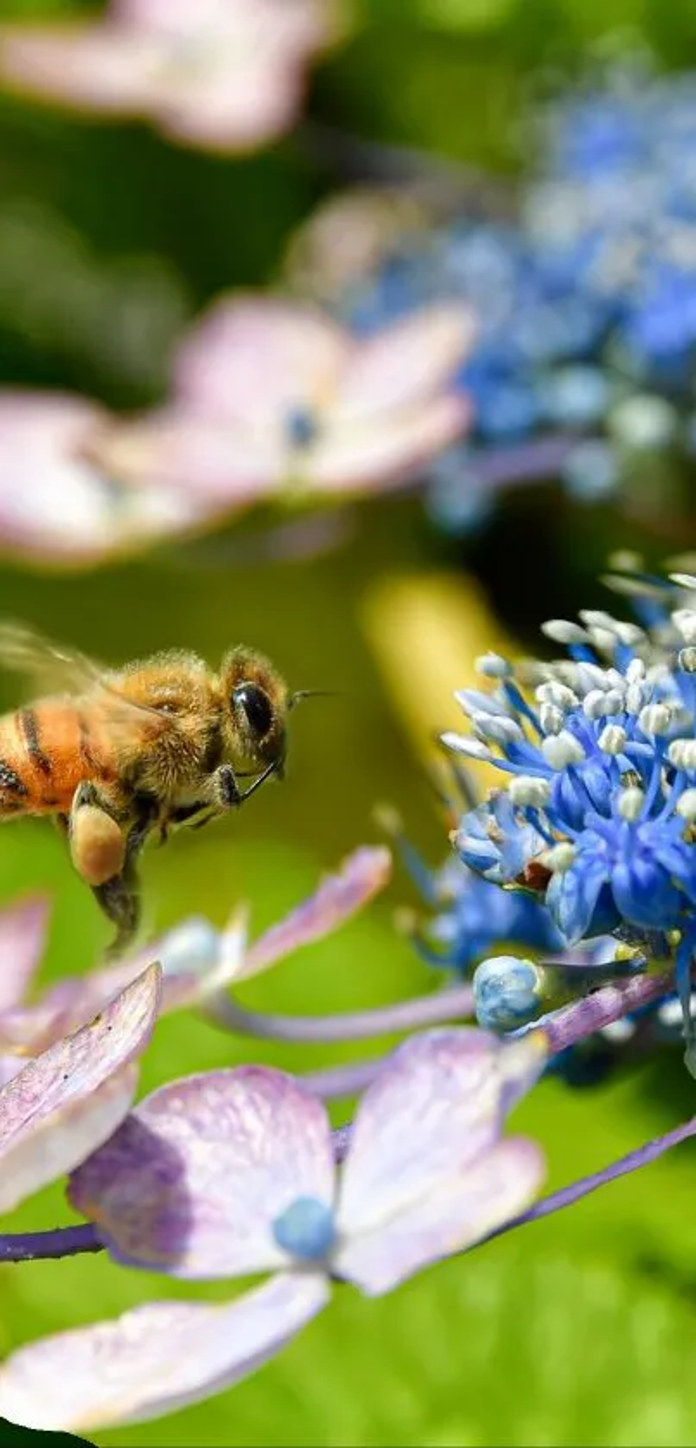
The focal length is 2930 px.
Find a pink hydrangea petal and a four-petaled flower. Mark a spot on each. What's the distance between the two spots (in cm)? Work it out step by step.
Pink hydrangea petal: at (208, 1174), depth ≈ 9.1 cm
Four-petaled flower: at (296, 406), depth ≈ 15.3 cm
Difference in the image plane ≈ 3.1 cm
Depth difference = 15.3 - 9.1 = 6.2 cm
Straight-line distance = √(difference in the image plane² + depth difference²) = √(3.1² + 6.2²) = 6.9 cm
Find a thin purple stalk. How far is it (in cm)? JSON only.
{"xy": [344, 1020], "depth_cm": 10.6}
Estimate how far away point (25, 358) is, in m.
0.190
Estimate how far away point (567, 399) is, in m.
0.142
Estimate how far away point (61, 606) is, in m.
0.179
